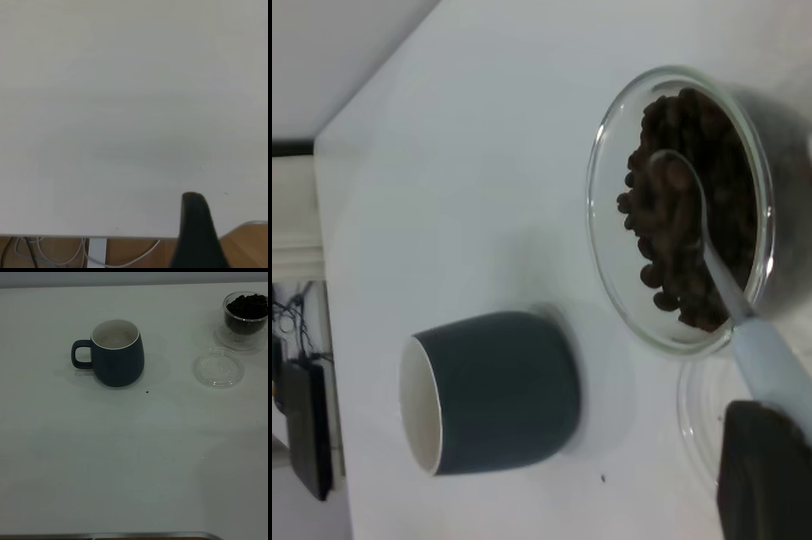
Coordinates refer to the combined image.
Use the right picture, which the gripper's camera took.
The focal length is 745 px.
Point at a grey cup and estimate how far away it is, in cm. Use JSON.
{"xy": [493, 393], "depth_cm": 39.8}
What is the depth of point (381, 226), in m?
0.752
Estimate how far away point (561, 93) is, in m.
0.422
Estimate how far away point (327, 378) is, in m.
1.431
